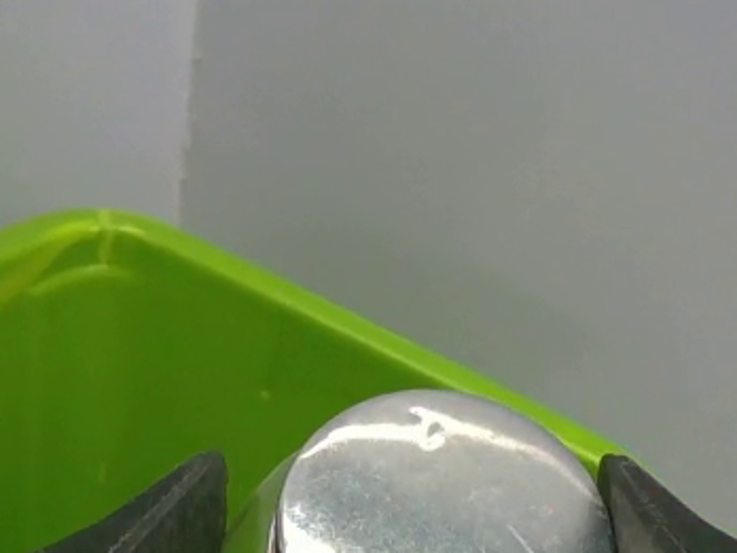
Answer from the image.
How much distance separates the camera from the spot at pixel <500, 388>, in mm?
364

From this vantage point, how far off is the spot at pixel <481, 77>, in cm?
41.2

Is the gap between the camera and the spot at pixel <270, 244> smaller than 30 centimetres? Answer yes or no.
no

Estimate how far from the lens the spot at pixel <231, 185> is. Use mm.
506

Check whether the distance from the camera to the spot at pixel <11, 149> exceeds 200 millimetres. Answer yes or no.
yes

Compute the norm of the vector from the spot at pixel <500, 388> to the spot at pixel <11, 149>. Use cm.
24.3

